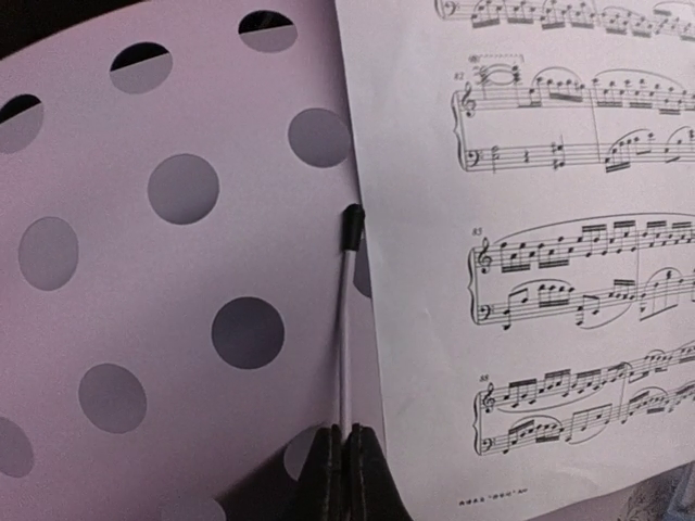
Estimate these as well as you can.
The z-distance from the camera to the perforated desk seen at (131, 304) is 0.091 meters.
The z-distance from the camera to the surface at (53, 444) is 0.078 meters.
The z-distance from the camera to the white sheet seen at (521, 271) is 0.104 meters.
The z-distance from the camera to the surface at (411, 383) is 0.106 meters.
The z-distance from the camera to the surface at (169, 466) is 0.086 meters.
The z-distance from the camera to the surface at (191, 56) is 0.099 meters.
